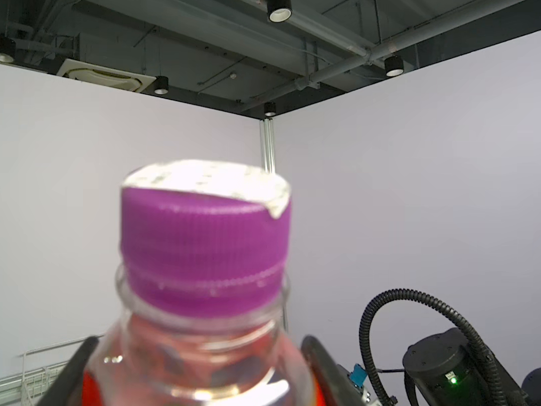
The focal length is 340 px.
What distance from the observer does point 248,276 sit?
6.7 cm

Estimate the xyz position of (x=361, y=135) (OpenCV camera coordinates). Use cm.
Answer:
(21.8, -16.4, 91.2)

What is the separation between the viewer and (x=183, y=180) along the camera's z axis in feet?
0.23

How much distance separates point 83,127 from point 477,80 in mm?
812

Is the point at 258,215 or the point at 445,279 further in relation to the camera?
the point at 445,279

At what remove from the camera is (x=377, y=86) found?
879 mm

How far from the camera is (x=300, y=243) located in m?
1.05

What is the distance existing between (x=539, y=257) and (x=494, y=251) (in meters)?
0.06

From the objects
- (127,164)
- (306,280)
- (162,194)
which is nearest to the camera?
(162,194)

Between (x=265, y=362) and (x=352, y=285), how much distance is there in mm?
911

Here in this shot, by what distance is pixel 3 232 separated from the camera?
542 millimetres

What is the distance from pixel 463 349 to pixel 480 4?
10.861 ft

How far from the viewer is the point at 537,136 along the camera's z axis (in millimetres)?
705

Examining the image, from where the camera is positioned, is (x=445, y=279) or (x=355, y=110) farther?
(x=355, y=110)

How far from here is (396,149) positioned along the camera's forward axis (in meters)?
0.86

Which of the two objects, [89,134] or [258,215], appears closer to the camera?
[258,215]

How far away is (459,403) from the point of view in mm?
350

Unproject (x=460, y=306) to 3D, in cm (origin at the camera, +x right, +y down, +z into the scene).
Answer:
(36.7, 18.8, 80.1)

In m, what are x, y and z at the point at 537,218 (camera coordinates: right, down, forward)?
(0.458, 0.018, 0.716)

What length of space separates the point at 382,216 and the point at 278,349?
849mm

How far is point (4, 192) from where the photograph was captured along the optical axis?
542mm

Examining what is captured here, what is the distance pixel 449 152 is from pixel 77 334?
83.7 centimetres

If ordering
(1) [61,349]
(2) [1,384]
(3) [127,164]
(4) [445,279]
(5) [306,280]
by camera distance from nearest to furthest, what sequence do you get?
(2) [1,384] < (1) [61,349] < (3) [127,164] < (4) [445,279] < (5) [306,280]
